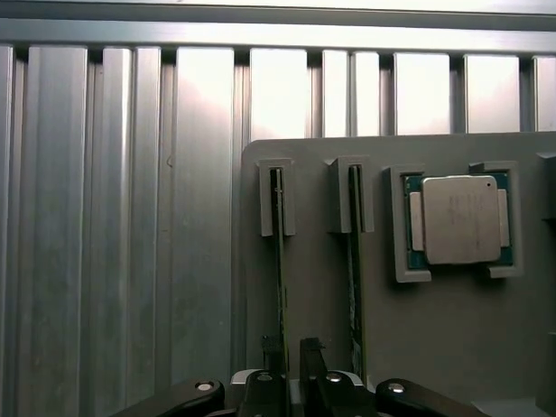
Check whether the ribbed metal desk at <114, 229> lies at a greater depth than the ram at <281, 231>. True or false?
True.
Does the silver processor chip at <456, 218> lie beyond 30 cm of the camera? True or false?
False.
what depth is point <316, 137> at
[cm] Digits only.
19.8
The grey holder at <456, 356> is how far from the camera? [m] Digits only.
0.183
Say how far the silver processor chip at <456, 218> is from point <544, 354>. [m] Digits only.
0.091
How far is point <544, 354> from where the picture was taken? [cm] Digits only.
18.5
